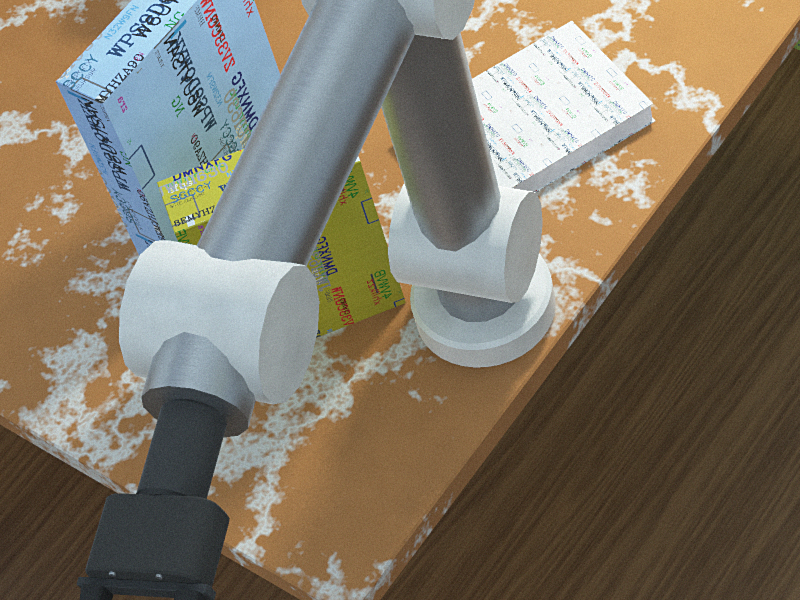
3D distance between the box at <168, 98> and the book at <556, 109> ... 0.38 m
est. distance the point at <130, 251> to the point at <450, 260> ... 0.39 m
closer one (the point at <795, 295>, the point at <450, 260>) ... The point at <450, 260>
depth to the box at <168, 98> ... 1.78 m
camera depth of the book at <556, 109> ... 1.95 m
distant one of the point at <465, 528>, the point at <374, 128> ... The point at <465, 528>
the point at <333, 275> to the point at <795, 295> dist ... 0.94 m
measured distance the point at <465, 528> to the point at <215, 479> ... 0.72 m
